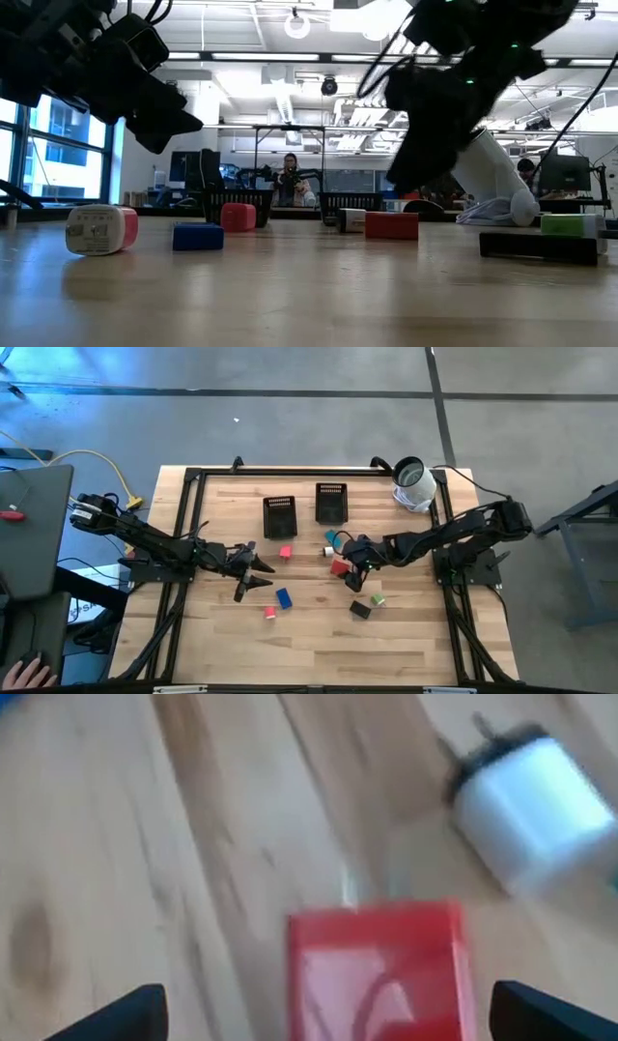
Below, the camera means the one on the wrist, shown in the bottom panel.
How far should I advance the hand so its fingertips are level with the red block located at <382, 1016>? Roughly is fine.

2 centimetres

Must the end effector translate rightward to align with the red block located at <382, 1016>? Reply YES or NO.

YES

